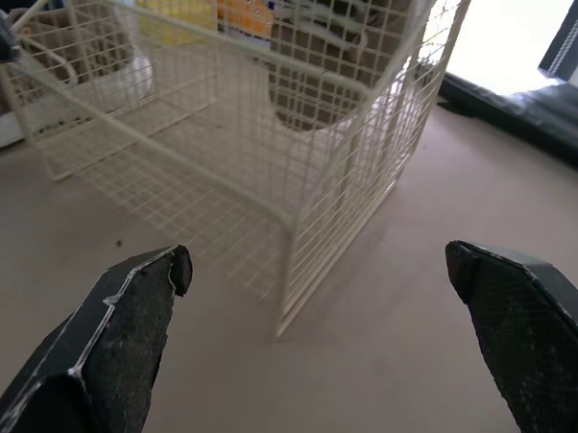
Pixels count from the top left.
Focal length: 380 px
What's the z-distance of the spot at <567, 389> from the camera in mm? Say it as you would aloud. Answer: Sixty-two millimetres
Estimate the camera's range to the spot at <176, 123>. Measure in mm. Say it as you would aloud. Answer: Four hundred four millimetres
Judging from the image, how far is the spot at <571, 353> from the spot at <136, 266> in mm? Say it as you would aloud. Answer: Eighty-two millimetres
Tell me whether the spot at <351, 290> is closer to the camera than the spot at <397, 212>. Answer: Yes
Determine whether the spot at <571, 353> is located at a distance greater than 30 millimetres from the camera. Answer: Yes
